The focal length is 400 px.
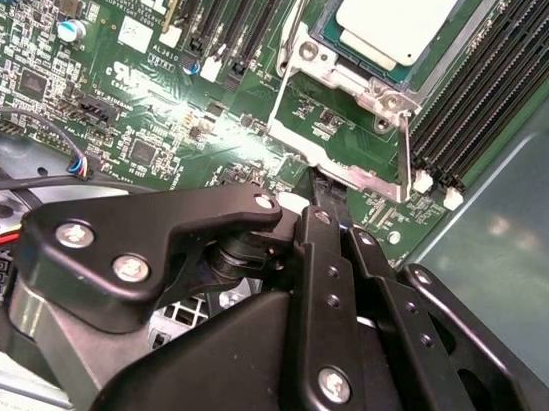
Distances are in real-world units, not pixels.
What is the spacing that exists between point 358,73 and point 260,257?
11.0 centimetres

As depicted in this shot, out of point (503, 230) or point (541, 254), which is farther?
point (503, 230)

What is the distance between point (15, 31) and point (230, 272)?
0.515 ft

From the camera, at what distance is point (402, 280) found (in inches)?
4.83

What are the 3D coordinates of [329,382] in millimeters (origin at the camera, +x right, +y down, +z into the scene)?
(9, 29, 64)

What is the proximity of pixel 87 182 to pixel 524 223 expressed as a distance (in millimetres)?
212

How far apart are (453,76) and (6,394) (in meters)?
0.253

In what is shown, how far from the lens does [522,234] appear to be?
0.170 metres

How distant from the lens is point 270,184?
0.217 metres

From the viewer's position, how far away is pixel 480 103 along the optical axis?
0.622ft

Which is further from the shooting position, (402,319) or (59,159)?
(59,159)

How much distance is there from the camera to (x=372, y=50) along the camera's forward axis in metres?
0.174

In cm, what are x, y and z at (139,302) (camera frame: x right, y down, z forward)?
(-2.3, 1.7, 6.8)

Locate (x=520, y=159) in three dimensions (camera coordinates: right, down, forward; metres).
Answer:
(0.122, -0.023, 0.191)

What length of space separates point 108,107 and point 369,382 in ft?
0.584

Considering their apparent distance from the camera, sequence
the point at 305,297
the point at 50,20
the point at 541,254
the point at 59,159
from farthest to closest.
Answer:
the point at 59,159 > the point at 50,20 > the point at 541,254 > the point at 305,297

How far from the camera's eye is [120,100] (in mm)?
197

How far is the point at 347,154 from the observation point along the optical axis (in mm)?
207

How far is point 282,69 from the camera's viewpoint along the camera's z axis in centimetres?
18.7

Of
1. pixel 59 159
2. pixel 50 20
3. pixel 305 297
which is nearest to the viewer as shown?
pixel 305 297

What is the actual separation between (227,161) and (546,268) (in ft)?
0.503

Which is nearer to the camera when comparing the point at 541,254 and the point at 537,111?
the point at 541,254

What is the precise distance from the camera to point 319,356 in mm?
68
